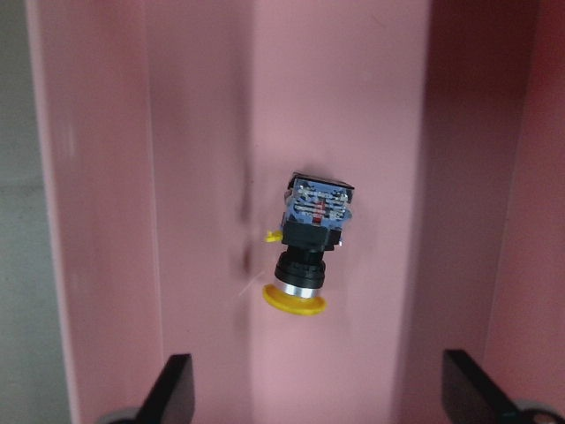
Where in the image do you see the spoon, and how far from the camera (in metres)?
not in this picture
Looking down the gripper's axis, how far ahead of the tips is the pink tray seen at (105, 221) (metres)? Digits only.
0.03
